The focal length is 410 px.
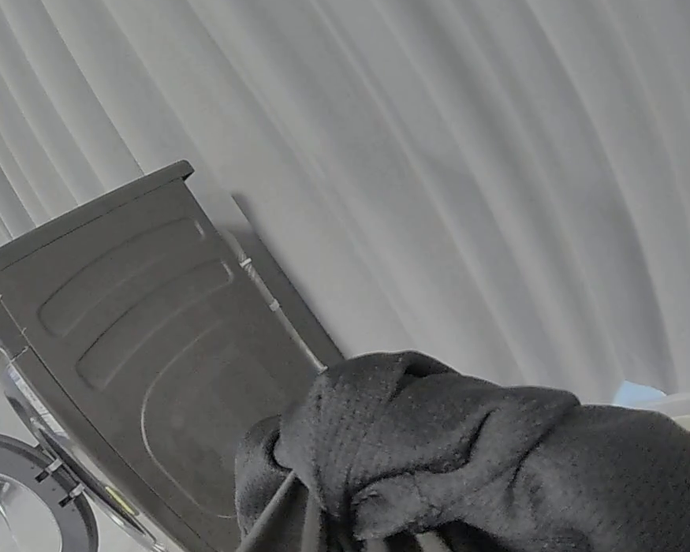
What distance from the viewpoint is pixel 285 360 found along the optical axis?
721 mm

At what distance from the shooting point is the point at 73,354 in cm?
45.8

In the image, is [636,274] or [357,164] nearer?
[636,274]

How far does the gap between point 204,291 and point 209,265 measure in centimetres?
4.9

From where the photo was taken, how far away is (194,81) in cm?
75.0

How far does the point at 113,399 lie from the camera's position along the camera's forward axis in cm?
48.2

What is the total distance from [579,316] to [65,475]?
1111 mm

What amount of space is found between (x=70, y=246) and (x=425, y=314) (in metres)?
0.615

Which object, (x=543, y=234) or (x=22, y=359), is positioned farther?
(x=543, y=234)

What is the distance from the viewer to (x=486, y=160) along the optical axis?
585mm

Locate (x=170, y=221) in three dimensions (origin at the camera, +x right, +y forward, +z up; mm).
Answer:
(-281, 625, 87)

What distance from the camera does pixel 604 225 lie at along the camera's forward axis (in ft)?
1.887

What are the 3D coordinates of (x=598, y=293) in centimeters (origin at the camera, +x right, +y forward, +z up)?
(43.4, 63.8, -3.4)

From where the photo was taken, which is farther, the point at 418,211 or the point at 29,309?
the point at 418,211

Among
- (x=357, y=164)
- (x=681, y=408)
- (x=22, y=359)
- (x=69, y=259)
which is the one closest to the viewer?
(x=681, y=408)

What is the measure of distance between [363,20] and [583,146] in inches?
15.29

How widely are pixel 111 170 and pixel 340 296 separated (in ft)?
2.237

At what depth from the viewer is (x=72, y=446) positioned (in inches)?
18.07

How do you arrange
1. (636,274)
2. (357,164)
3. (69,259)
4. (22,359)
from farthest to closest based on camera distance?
1. (357,164)
2. (636,274)
3. (69,259)
4. (22,359)

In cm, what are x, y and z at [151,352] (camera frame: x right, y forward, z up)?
(-27.2, 54.2, -11.0)

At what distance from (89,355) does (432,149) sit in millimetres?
607

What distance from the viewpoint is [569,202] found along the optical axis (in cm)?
60.2

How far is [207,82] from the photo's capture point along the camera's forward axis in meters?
0.754
